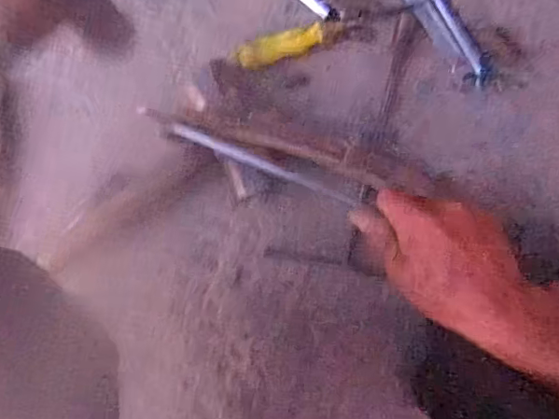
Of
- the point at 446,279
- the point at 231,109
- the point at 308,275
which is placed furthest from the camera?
the point at 308,275

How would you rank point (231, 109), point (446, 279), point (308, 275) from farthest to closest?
point (308, 275), point (231, 109), point (446, 279)

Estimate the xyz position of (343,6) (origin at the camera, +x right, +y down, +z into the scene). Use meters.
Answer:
(0.067, -0.212, 0.532)

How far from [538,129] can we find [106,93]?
0.47m

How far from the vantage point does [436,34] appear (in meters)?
0.54

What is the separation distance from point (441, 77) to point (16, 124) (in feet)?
1.57

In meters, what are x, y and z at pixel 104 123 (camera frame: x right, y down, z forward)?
(-0.196, -0.096, 0.579)

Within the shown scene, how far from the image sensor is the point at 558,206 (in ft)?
1.82

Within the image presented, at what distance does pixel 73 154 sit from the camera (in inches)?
23.16

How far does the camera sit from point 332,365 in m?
0.62

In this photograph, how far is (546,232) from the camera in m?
0.56

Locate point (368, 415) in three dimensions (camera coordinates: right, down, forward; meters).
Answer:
(0.102, 0.236, 0.619)

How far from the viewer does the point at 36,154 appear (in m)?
0.60

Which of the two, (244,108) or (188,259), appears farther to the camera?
(188,259)

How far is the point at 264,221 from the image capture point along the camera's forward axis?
1.940 feet

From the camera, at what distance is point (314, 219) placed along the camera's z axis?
58.0cm

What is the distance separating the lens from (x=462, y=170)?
0.56 m

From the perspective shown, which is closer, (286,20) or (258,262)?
(286,20)

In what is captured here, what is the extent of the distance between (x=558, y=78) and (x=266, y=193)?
0.33 metres

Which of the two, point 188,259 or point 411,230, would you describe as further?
point 188,259

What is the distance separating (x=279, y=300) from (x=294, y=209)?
11.0 cm

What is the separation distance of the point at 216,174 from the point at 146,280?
0.15 m

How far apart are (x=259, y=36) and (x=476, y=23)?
0.744 feet
